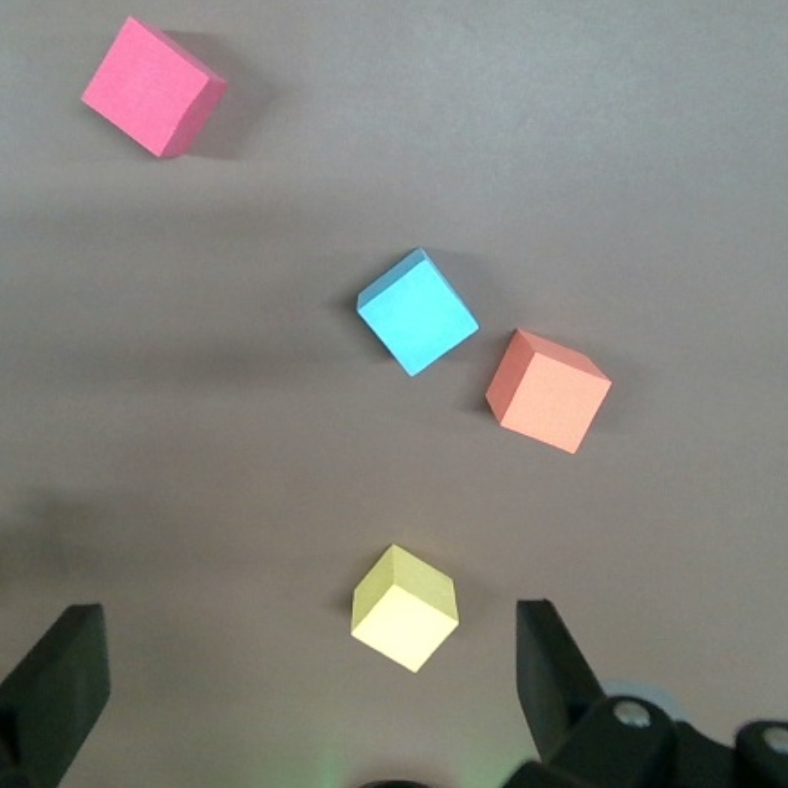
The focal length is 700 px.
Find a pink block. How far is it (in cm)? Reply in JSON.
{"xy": [148, 87], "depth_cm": 43.1}
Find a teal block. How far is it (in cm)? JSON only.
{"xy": [412, 306], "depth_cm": 46.9}
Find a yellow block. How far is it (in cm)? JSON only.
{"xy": [403, 616], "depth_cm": 54.4}
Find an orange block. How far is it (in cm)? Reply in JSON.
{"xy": [547, 391], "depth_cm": 48.0}
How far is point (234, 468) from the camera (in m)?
0.573
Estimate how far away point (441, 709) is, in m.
0.641
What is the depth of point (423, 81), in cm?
48.0
